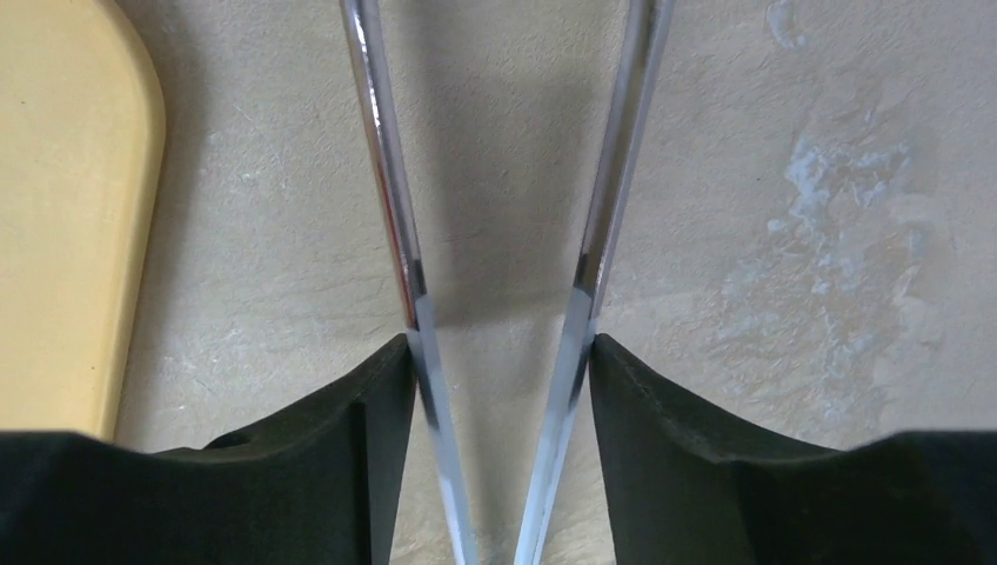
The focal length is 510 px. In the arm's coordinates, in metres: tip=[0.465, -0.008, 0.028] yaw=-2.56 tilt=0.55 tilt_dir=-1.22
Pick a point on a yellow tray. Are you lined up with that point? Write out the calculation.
Yellow tray: pixel (81, 97)
Where the gripper would land: (497, 324)
Gap right in the picture: about -0.099 m
Gap up in the picture: about 0.068 m
Picture right, in the arm's axes = (cos(yaw), sin(yaw)) = (cos(-2.56), sin(-2.56)) = (-0.836, -0.549)
Picture up, in the arm's axes = (-sin(yaw), cos(yaw)) = (0.549, -0.836)
Move = gap right * picture right + gap up * picture up = -0.099 * (-0.836, -0.549) + 0.068 * (0.549, -0.836) = (0.120, -0.002) m
Goal = tip + move = (0.465, -0.008) + (0.120, -0.002) = (0.585, -0.010) m
Length of the move = sqrt(0.120^2 + (-0.002)^2) = 0.120 m
Lined up (within 0.02 m)? 0.120 >= 0.02, so no
